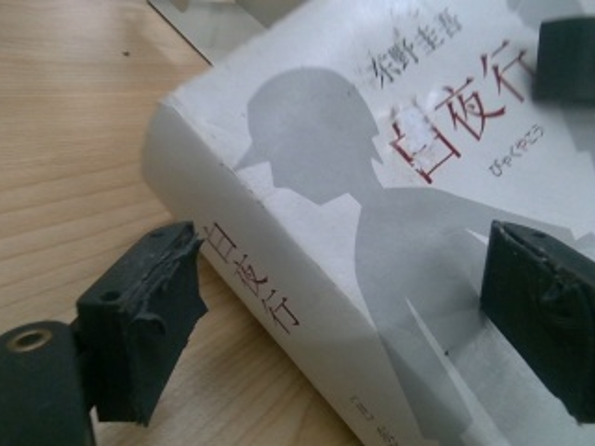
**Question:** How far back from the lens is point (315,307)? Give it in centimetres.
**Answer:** Roughly 9.8 centimetres

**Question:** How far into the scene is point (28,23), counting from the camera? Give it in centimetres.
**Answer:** Roughly 21.8 centimetres

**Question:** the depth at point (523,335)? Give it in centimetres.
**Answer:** Roughly 8.0 centimetres

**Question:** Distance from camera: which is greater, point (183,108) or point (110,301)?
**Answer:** Point (183,108)

